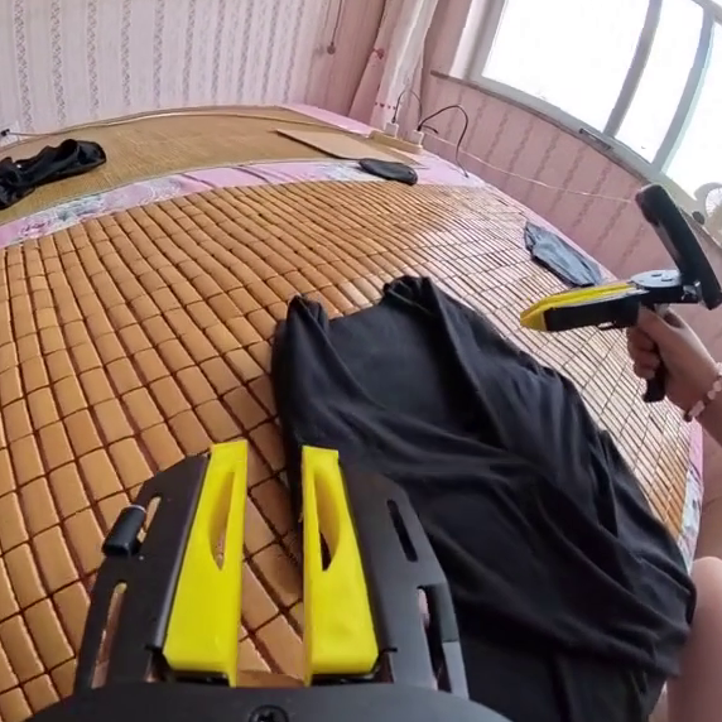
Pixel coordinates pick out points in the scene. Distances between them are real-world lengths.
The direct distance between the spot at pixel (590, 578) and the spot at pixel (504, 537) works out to 87 millimeters.
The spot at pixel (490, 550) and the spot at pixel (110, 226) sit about 545 millimeters from each other.
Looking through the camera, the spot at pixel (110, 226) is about 381 millimeters away.
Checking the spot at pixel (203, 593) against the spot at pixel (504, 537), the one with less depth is the spot at pixel (203, 593).
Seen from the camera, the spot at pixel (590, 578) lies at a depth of 216 millimeters.
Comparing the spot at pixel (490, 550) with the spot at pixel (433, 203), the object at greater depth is the spot at pixel (433, 203).
